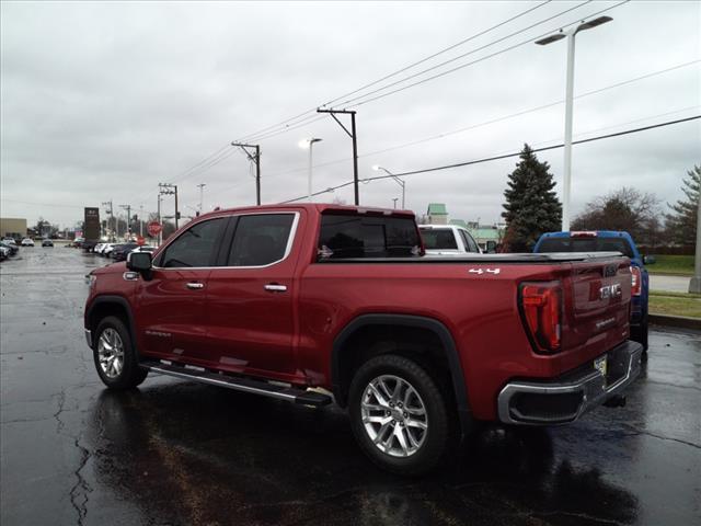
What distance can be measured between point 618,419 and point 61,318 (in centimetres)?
1145

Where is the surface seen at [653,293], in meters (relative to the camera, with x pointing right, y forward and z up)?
(9.17, 16.81, -0.91)

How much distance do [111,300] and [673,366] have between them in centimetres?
705

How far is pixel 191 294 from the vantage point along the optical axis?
5.26 m

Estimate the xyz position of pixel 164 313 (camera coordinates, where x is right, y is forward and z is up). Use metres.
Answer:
(-1.85, 5.55, -0.51)

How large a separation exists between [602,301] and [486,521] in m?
1.68

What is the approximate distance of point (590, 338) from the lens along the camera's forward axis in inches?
146

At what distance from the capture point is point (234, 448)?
4477 millimetres

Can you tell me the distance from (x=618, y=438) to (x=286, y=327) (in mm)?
2902

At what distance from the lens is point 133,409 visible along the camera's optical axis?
556cm

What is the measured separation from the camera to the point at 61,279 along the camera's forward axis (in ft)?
81.4

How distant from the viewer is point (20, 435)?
15.6 ft

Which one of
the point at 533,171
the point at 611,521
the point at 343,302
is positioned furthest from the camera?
the point at 533,171

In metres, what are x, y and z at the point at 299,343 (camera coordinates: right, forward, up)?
(-0.40, 4.37, -0.63)

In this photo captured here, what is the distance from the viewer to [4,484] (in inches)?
148

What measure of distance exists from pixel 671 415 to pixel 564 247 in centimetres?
432

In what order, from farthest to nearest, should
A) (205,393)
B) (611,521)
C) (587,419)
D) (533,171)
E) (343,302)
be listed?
(533,171), (205,393), (587,419), (343,302), (611,521)

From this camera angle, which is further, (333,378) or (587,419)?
(587,419)

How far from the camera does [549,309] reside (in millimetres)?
3240

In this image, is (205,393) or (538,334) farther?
(205,393)

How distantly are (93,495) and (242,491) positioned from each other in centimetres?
97

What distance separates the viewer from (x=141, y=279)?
584cm

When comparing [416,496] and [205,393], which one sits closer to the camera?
[416,496]
